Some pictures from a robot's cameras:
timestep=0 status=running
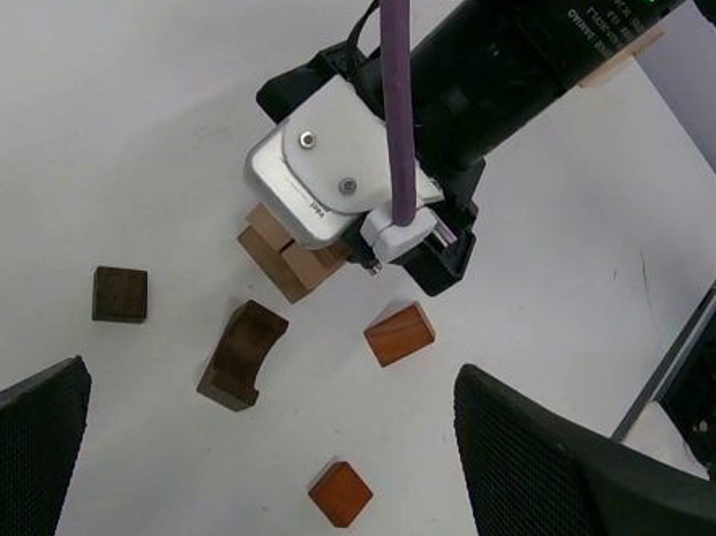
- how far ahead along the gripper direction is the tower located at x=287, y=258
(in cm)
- 19.7 centimeters
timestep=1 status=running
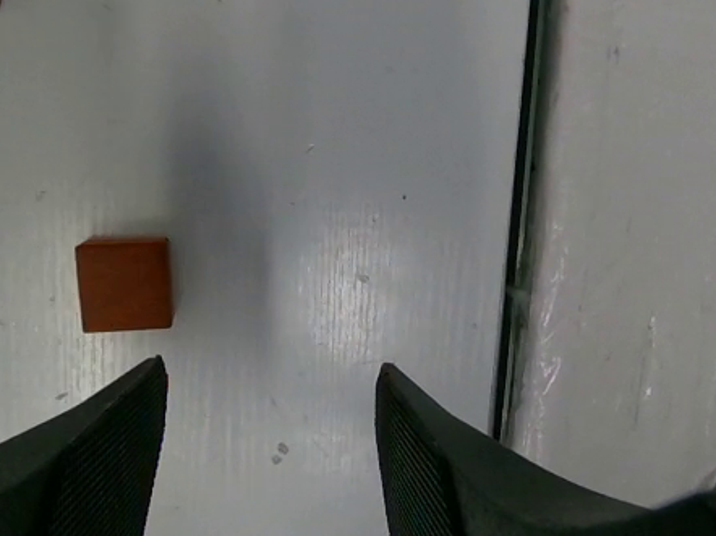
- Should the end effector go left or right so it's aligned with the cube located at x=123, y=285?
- left
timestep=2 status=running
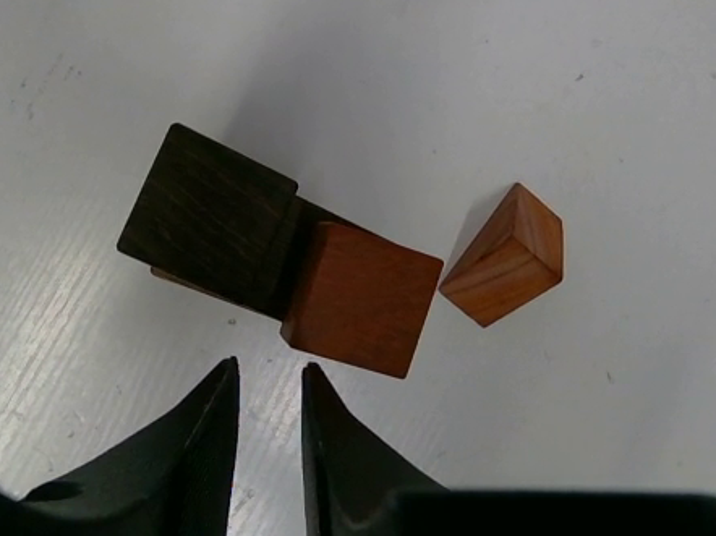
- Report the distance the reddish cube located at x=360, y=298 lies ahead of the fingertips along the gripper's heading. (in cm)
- 1.0 centimeters
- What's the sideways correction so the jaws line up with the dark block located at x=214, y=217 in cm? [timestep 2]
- left: 1.1 centimeters
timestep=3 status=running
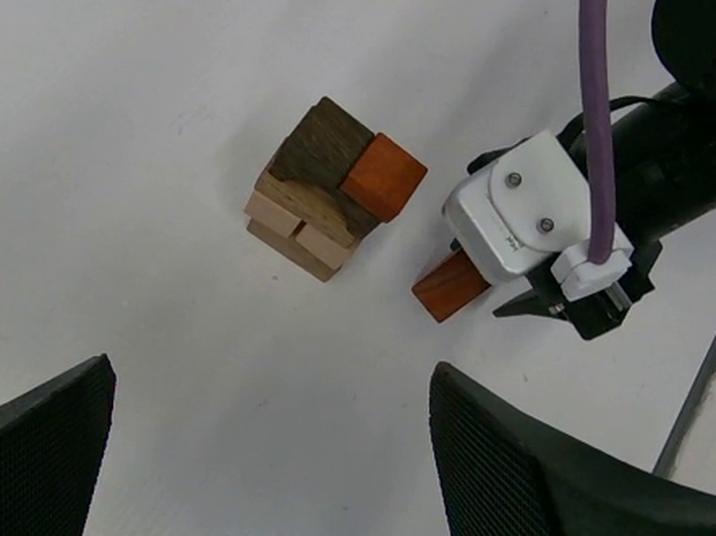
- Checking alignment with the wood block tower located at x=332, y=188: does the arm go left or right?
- right
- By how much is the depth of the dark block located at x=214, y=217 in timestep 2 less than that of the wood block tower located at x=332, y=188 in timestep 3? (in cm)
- 16.4 centimeters
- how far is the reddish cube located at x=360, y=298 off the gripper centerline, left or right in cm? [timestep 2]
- right: 2.1 centimeters
